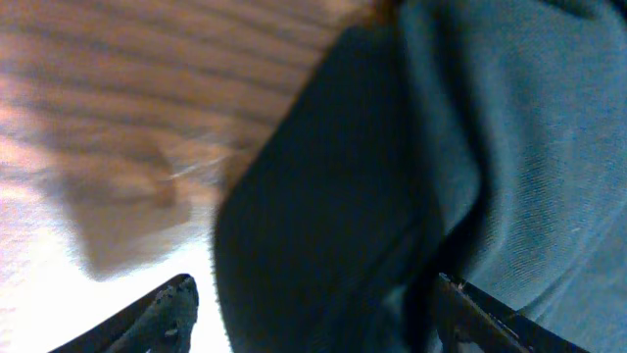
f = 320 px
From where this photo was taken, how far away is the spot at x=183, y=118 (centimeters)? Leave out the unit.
11.3

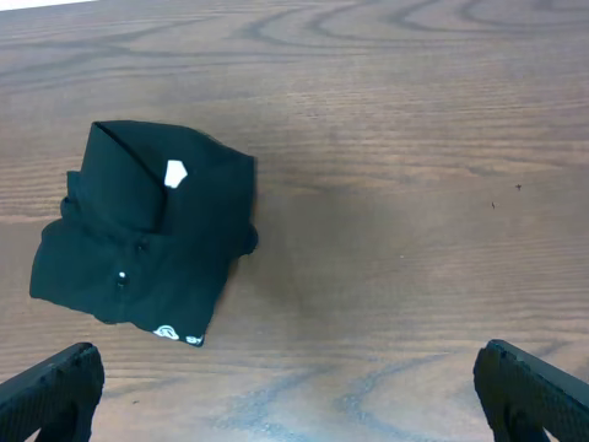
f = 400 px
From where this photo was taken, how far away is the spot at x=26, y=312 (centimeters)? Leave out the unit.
40.4

